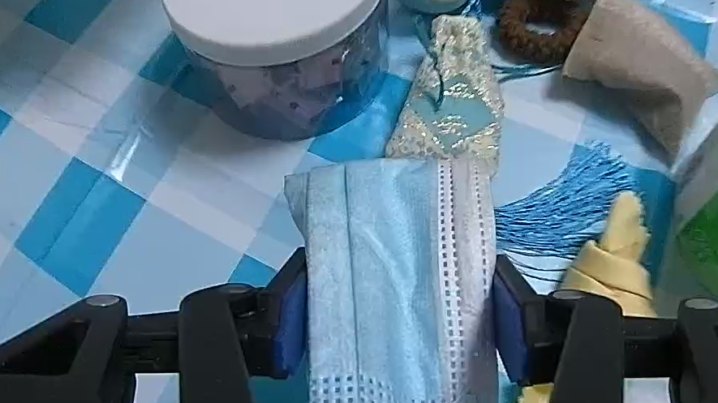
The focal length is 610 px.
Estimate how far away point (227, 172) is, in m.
0.266
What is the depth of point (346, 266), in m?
0.133
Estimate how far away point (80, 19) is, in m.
0.319
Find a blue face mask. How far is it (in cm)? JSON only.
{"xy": [399, 237], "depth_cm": 13.6}
